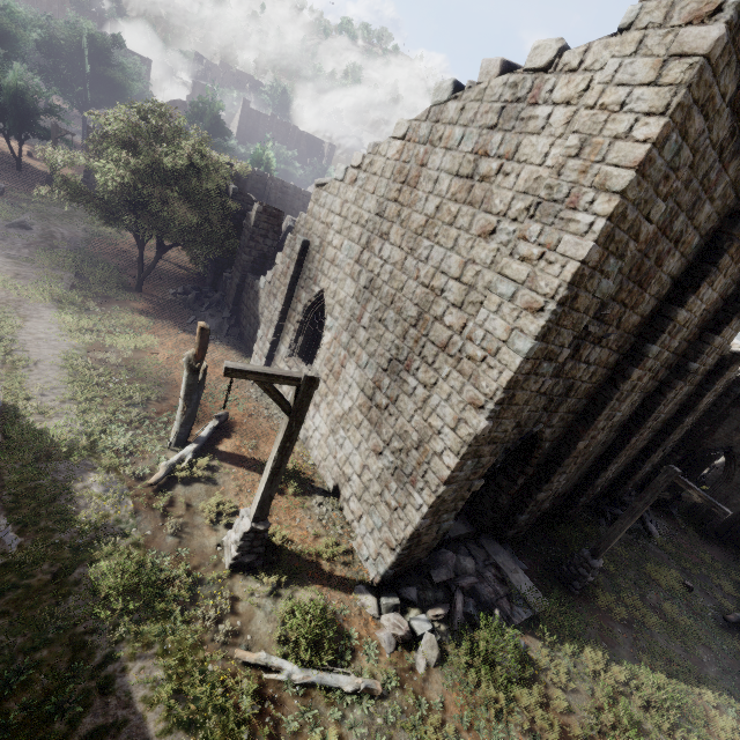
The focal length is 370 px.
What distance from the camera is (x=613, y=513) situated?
54.1 ft

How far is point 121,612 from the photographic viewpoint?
252 inches

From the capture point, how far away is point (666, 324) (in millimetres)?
8781

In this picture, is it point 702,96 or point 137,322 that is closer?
point 702,96

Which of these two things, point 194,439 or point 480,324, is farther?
point 194,439

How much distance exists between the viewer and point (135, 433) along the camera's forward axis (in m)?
10.2

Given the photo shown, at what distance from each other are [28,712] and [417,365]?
8.31 m

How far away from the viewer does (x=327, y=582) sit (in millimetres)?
8312

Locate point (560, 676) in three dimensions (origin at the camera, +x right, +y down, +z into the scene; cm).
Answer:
(425, 686, 827)

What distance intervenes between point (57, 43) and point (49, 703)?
6202cm

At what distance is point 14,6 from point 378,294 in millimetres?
54230

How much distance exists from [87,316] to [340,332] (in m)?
10.8

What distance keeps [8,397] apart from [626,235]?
1417cm

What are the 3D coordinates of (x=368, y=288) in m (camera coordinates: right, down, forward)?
(-0.05, -2.30, 10.43)

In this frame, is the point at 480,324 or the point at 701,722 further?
the point at 701,722

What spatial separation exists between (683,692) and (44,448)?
54.8 feet

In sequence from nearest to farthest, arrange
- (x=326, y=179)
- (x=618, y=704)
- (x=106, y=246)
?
(x=618, y=704), (x=326, y=179), (x=106, y=246)

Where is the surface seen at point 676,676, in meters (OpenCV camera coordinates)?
(8.21, 8.21, 9.89)

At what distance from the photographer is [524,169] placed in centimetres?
677

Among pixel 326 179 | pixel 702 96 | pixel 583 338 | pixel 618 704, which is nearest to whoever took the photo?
pixel 702 96

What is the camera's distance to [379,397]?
965cm

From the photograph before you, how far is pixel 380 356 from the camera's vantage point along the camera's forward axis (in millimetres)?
9750

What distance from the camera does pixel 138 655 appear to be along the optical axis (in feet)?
19.7
